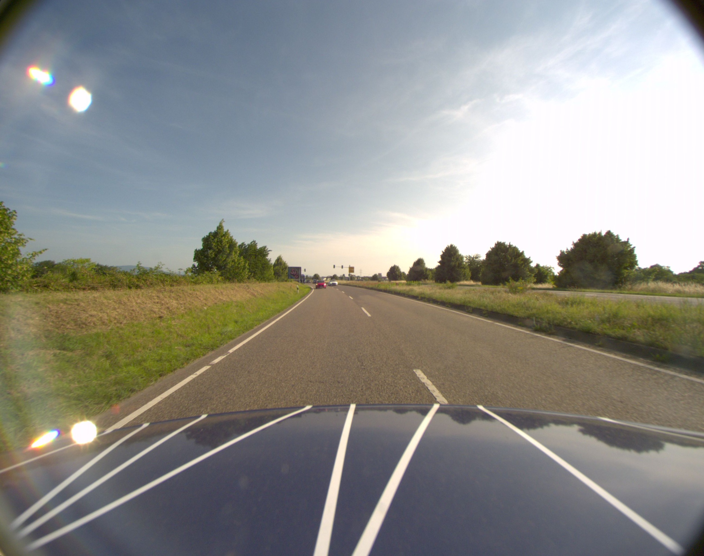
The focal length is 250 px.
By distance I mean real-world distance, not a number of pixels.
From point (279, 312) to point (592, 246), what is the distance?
109ft

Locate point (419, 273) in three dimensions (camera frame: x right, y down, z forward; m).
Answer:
(19.51, -2.23, 72.78)

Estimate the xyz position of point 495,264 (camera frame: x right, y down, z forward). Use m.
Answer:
(24.19, -2.73, 42.01)

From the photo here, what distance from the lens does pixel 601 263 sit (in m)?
25.3

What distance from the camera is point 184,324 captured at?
23.0ft

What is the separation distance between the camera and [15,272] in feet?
19.2

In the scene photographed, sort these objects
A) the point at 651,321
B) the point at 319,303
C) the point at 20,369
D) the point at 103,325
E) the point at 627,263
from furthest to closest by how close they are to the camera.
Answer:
the point at 627,263 > the point at 319,303 > the point at 651,321 > the point at 103,325 > the point at 20,369

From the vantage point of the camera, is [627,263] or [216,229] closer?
[216,229]

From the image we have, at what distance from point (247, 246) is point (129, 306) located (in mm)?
25596

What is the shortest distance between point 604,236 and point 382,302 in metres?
26.8

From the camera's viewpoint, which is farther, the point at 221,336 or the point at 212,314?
the point at 212,314

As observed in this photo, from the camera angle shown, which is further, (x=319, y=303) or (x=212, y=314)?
(x=319, y=303)

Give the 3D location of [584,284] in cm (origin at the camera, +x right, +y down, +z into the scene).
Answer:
(2345, 34, 2512)

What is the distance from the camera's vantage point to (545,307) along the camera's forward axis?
27.5 feet

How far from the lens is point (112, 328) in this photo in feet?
17.2

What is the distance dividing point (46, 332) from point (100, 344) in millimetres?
735

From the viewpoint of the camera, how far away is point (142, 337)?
17.9 ft

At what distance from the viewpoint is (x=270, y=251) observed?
30.5m

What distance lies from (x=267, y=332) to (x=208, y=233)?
14999mm

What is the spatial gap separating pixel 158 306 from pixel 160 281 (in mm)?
5461

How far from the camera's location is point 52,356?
3.93m

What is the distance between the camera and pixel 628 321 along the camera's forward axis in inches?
233

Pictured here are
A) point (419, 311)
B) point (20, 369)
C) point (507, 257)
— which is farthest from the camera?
point (507, 257)
